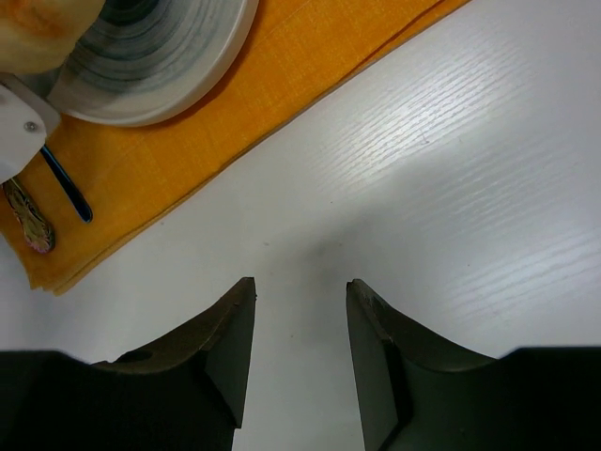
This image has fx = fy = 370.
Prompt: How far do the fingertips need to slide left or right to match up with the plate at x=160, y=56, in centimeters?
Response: 9 cm left

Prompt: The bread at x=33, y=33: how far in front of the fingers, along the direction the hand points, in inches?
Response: 4 in

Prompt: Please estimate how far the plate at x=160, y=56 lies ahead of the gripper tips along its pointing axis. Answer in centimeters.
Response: 15 cm

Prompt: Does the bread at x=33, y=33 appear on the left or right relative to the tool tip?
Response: Left

